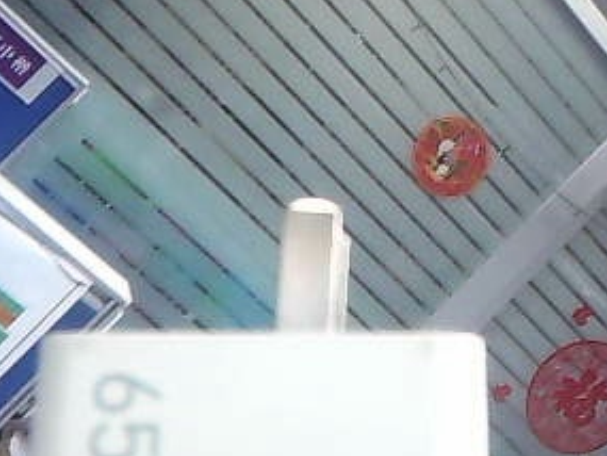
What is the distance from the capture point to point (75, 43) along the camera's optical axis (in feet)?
5.821

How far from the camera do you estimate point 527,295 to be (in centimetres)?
206.3

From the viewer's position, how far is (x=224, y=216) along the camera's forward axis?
189.2 centimetres

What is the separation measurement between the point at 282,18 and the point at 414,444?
1809 millimetres

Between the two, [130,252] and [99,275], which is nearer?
[99,275]

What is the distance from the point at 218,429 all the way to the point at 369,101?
1840mm

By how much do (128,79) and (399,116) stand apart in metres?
0.529

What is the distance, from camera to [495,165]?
1974mm

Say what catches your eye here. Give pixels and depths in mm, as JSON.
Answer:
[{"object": "metal prong", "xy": [316, 263], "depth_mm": 111}]

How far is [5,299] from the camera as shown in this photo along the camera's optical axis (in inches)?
24.50

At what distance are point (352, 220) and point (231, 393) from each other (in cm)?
185.8

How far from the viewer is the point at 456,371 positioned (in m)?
0.083

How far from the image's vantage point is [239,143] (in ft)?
6.124

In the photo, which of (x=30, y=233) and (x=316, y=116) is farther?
(x=316, y=116)

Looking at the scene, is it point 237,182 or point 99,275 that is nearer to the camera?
point 99,275

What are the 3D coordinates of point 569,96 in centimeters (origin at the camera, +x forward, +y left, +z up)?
(197.9, -55.4, 27.3)

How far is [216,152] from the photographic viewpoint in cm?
186.1

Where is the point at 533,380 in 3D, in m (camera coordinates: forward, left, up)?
(2.107, -0.504, -0.334)
